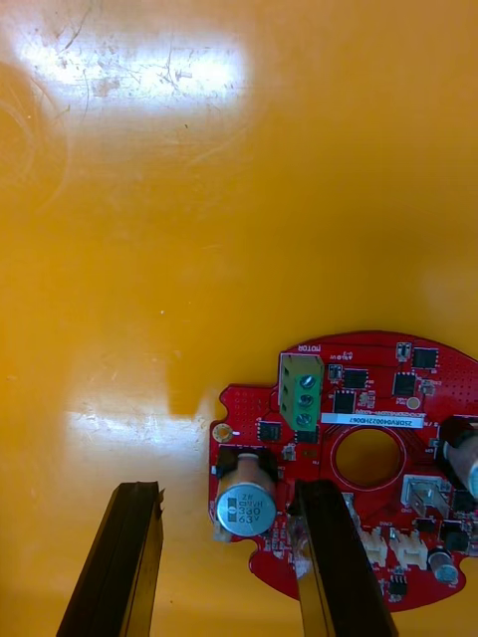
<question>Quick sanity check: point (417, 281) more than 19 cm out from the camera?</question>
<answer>no</answer>
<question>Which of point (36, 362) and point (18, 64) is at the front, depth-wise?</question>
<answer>point (18, 64)</answer>
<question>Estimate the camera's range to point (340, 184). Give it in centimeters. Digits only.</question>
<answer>9.4</answer>
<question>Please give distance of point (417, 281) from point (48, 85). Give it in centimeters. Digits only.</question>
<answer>10.2</answer>
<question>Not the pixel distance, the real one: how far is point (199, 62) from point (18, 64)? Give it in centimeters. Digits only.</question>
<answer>4.3</answer>
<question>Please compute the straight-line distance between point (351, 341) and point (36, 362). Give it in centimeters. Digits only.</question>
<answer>9.2</answer>
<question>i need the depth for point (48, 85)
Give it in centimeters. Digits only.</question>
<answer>9.1</answer>
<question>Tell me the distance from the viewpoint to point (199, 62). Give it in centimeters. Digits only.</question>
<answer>8.8</answer>
